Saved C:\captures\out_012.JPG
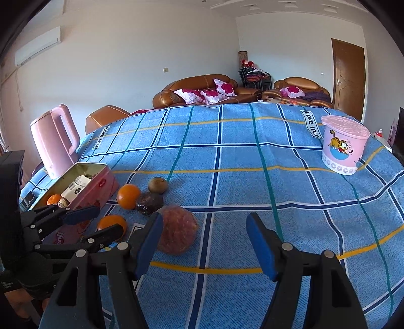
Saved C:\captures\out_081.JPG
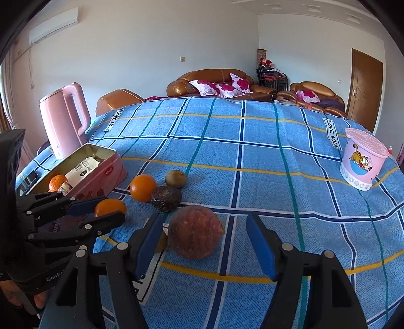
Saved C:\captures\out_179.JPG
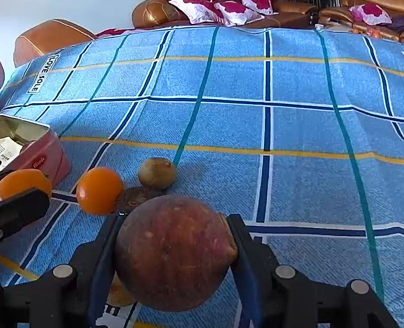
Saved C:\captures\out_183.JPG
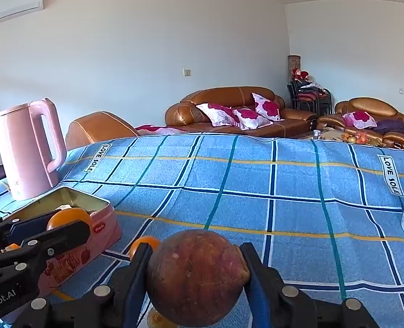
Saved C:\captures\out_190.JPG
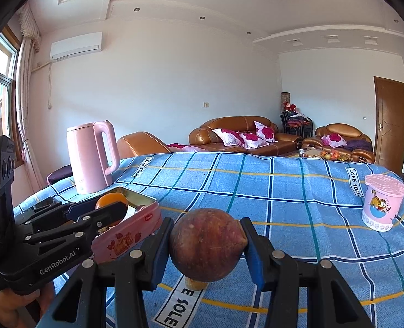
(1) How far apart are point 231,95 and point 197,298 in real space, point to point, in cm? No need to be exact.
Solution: 332 centimetres.
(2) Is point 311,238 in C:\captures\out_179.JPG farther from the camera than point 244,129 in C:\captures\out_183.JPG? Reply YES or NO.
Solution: NO.
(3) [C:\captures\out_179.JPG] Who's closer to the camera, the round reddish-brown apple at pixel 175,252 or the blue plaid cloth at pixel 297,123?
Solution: The round reddish-brown apple.
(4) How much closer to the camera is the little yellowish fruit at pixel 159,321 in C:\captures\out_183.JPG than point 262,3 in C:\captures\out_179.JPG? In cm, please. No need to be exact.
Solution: 236 centimetres.
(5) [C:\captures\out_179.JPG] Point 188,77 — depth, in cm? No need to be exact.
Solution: 31 centimetres.
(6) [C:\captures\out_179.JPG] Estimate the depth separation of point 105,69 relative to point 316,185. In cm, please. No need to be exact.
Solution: 17 centimetres.
